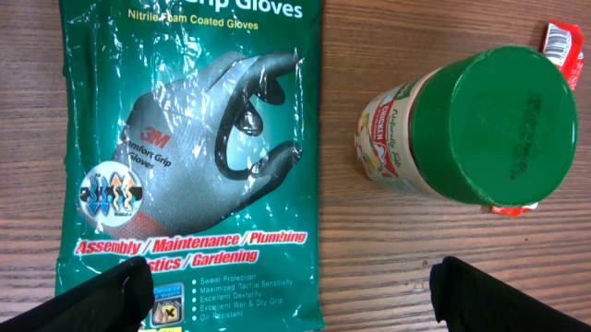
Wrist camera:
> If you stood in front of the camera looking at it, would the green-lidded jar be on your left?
Yes.
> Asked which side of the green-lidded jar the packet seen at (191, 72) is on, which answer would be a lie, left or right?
Right.
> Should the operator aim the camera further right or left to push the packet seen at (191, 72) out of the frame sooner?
Right.
